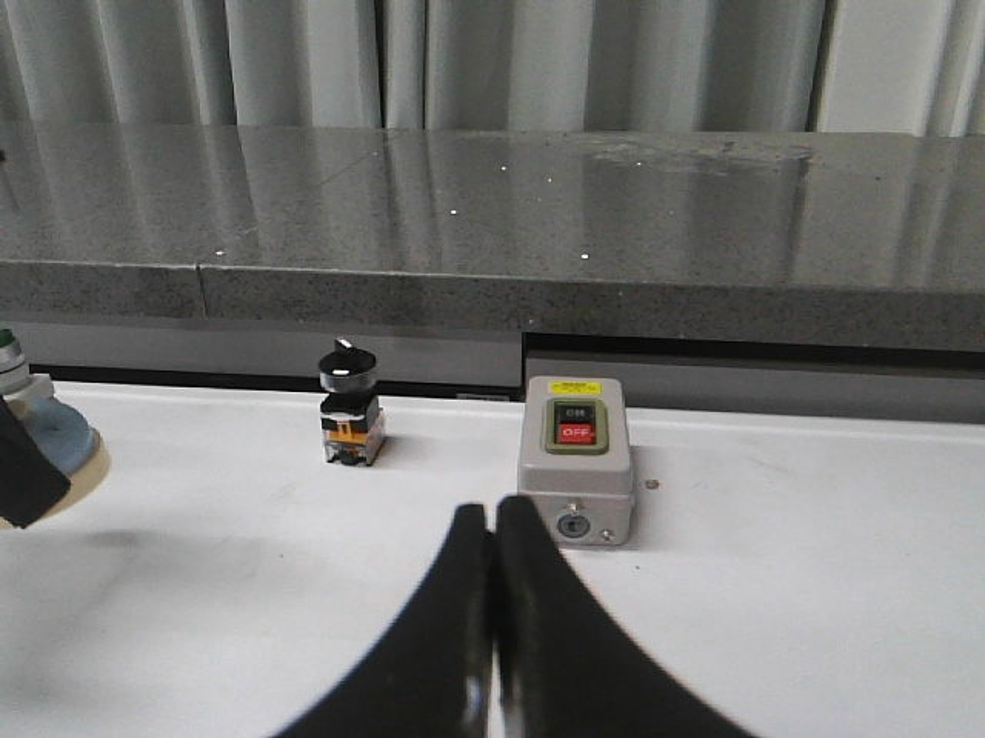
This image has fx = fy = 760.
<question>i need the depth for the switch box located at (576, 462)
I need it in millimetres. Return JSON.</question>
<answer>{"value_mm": 382}</answer>
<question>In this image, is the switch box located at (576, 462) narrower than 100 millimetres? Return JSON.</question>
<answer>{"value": true}</answer>
